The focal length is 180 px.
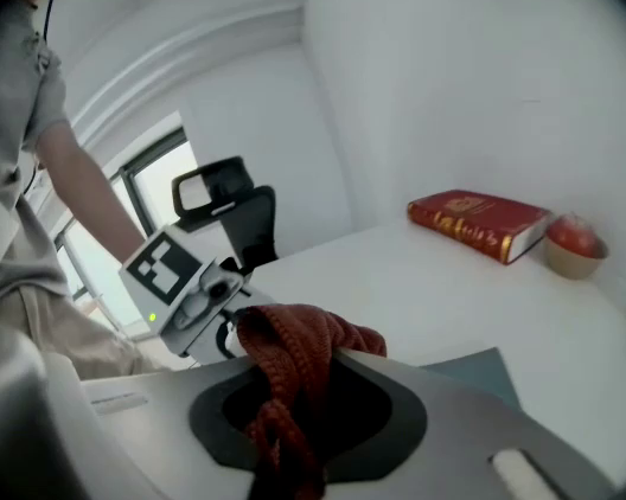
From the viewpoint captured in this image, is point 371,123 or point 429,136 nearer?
point 429,136

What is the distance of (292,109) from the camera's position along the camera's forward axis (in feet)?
3.776

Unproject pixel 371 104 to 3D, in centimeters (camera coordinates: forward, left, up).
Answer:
(64.6, -25.1, 63.3)

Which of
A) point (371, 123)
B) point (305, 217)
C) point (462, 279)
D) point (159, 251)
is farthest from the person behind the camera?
point (305, 217)

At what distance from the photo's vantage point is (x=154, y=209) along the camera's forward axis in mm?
1624

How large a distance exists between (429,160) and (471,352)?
57.9 centimetres

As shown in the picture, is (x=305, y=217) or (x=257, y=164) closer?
(x=257, y=164)

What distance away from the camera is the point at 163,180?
1.541 meters

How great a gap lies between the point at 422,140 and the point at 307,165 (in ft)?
3.198

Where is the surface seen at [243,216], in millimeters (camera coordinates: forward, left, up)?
(833, 334, 166)

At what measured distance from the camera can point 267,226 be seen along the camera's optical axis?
0.929 metres

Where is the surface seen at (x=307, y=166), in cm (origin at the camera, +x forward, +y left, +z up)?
(132.7, 4.1, 64.7)

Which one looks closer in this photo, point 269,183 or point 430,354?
point 430,354

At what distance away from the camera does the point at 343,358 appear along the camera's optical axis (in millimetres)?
81

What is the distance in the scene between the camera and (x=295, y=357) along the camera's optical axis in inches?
2.94

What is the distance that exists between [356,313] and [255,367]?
0.622 feet

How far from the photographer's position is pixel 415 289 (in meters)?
0.235

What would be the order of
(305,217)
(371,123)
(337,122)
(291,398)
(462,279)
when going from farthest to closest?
(305,217) → (337,122) → (371,123) → (462,279) → (291,398)

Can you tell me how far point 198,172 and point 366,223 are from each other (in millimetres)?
1044

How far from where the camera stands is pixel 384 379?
6.1 cm

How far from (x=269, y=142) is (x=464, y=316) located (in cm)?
146.6

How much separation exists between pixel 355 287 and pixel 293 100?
145.9 cm

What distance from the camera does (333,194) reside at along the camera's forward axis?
142.8 cm
